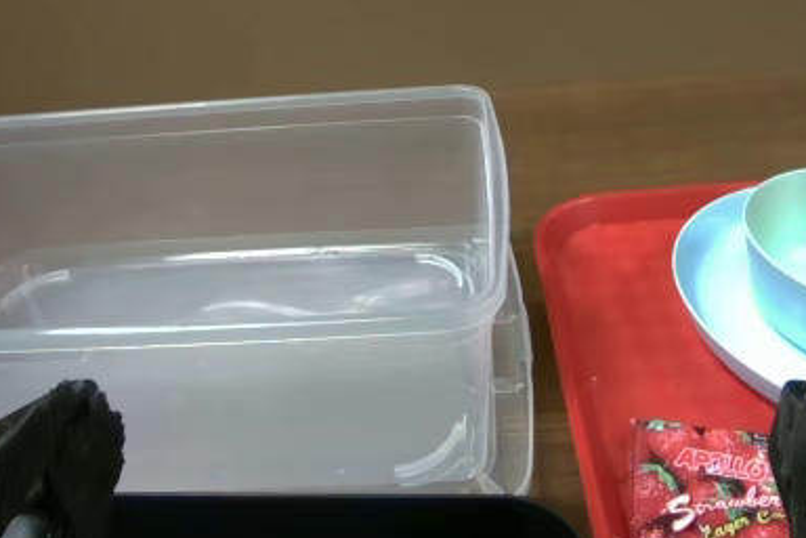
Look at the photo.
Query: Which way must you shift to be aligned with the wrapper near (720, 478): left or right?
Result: right
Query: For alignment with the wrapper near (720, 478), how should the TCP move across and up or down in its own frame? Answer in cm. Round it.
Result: 11 right and 15 down
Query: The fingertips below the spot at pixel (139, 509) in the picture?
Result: No.
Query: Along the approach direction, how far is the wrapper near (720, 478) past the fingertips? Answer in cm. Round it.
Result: 11
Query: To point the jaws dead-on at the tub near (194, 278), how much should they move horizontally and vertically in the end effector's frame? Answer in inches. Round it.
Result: 6 left and 6 down
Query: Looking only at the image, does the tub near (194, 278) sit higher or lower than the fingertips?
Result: Higher.
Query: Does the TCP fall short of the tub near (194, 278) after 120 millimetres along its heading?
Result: Yes.
